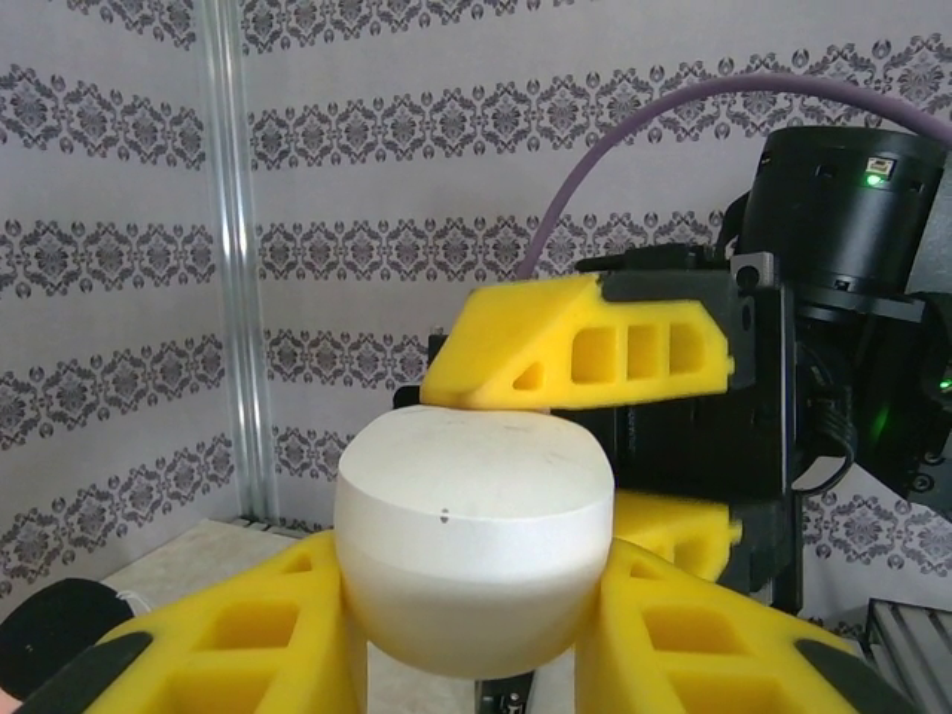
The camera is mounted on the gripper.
How far away does the charging case sit from the point where this was shot?
[A] 3.8 inches
[B] 1.9 inches
[C] 2.6 inches
[D] 1.3 inches
[C]

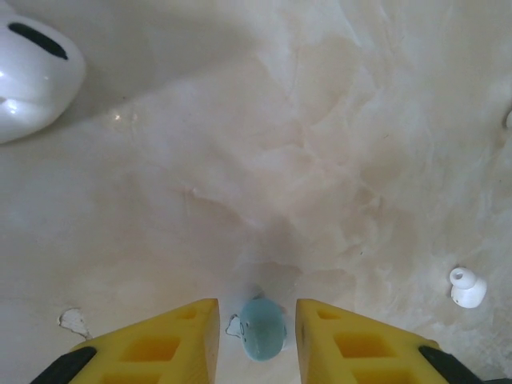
How far away does the loose light blue earbud seen at (262, 328) sit from the point where this was shot?
[A] 7.9 inches
[B] 2.1 inches
[C] 1.1 inches
[D] 4.1 inches
[D]

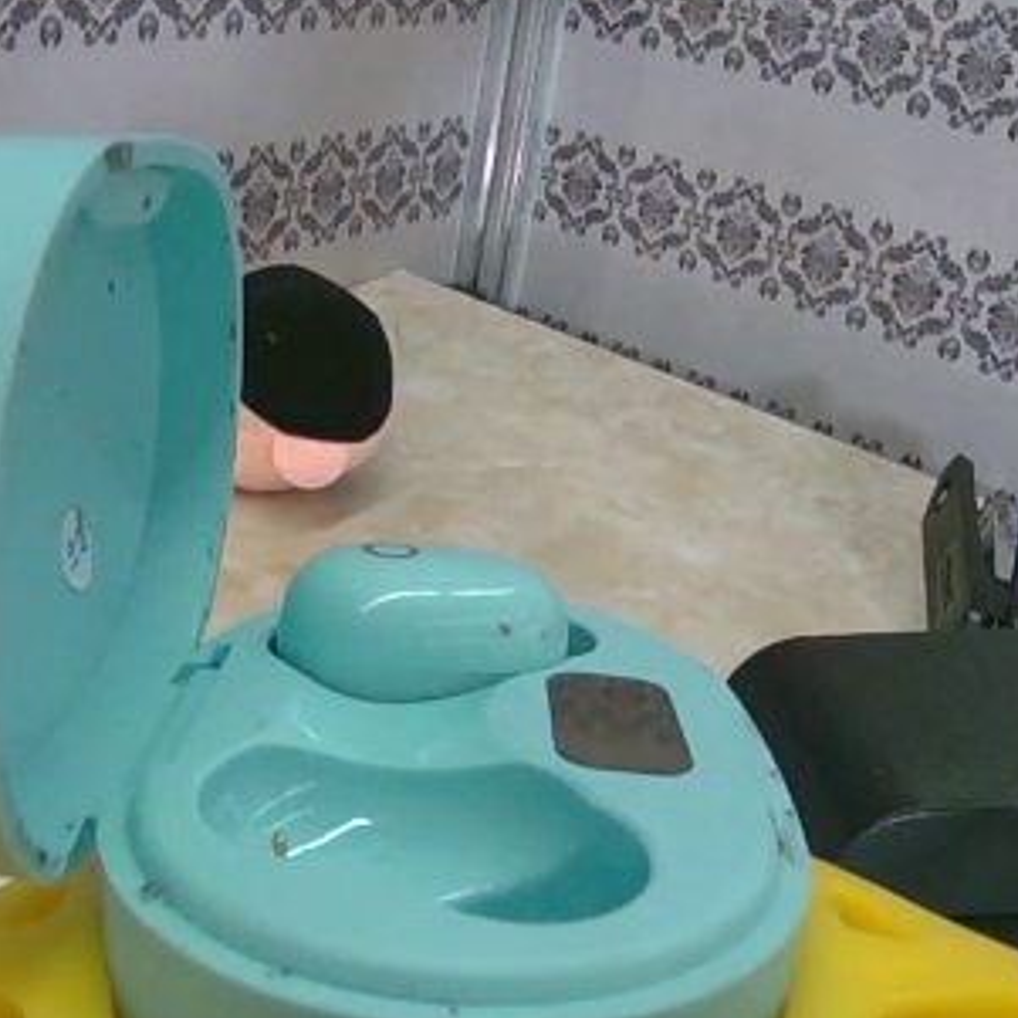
How far away does the matching bud sit from the point where this was shot?
[A] 6.5 inches
[B] 3.6 inches
[B]

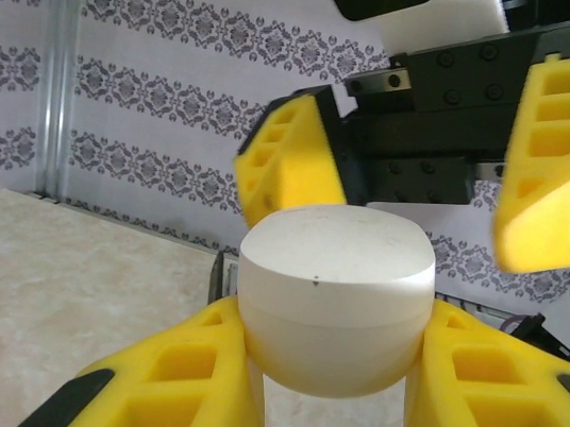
How far away does the cream pebble-shaped plastic charging case sit from the point where this was shot?
[A] 2.7 inches
[B] 5.1 inches
[C] 9.9 inches
[A]

